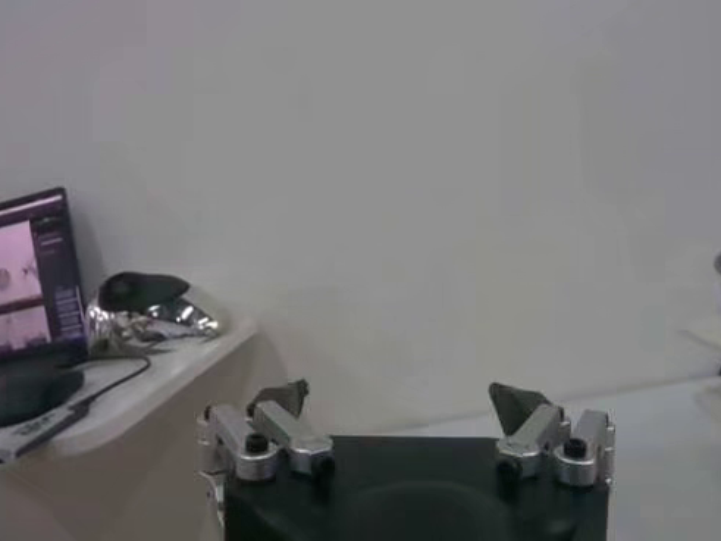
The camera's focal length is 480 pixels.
**Question:** What's the z-distance of the point at (664, 335) from the camera? I need it in cm. Return JSON.
**Answer:** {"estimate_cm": 65}

**Question:** How much more distant from the viewpoint is the point at (323, 291) than the point at (665, 518)? I need it in cm. Return JSON.
**Answer:** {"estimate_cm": 29}

**Question:** What's the depth to the point at (210, 266)? I need it in cm. Return JSON.
**Answer:** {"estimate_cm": 74}

